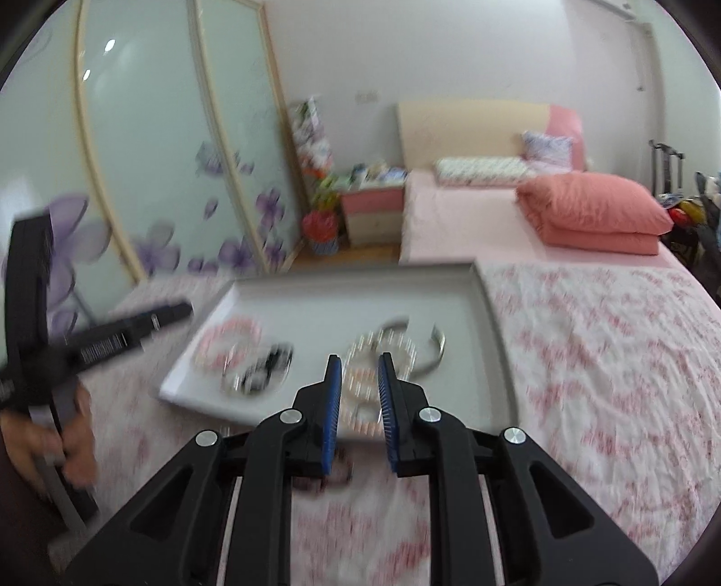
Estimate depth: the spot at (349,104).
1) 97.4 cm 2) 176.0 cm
2
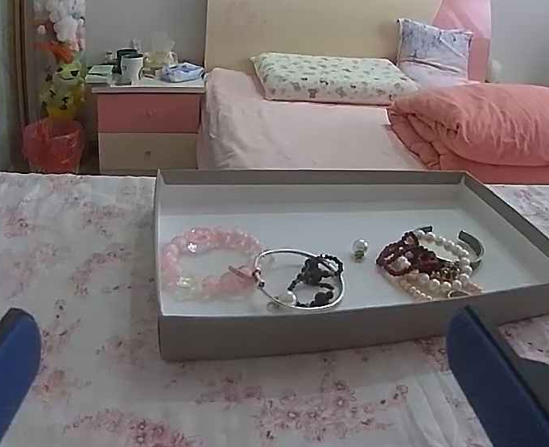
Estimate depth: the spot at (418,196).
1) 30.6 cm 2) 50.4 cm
2
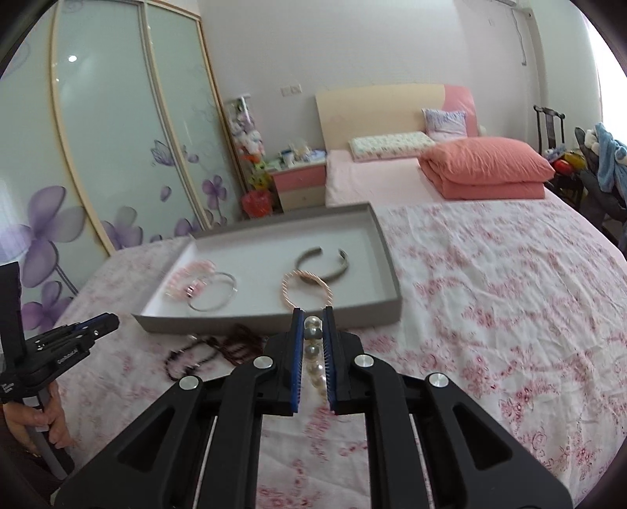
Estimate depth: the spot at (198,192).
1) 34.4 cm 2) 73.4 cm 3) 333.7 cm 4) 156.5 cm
4
